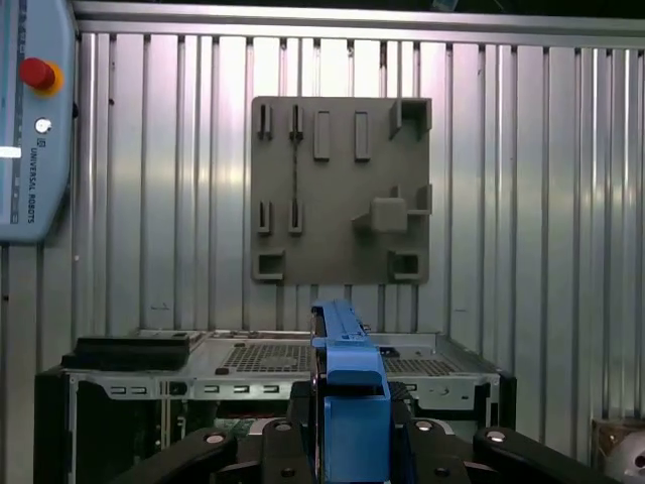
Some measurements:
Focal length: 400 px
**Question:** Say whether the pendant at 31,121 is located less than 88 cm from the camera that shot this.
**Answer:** Yep.

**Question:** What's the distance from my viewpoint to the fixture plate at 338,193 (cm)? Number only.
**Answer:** 46.5

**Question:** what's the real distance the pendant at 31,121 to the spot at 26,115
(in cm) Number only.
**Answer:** 0.9

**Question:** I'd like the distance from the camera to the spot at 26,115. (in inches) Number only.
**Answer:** 16.7

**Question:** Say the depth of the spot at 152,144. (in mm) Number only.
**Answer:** 466

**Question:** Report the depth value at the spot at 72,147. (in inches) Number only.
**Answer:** 18.3

